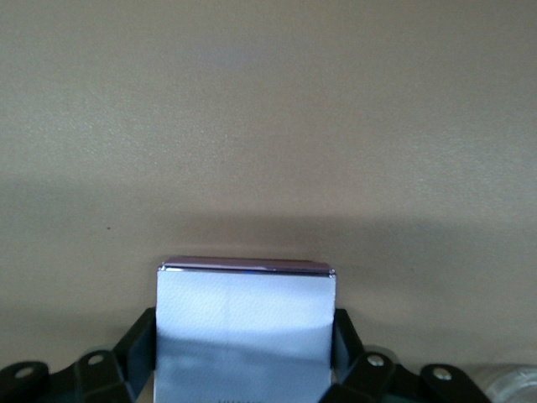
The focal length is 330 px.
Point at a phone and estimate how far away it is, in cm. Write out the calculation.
Location: (245, 323)
Endpoints: (157, 329), (332, 333)
Span in pixels = sqrt((332 - 157)^2 + (333 - 329)^2) = 175 px
True span ≈ 7.1 cm
Distance = focal length * true span / span in pixels = 330 * 7.1 / 175 = 13.4 cm
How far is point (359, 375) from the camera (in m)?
0.101
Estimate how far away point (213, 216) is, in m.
0.149
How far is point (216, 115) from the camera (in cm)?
14.7
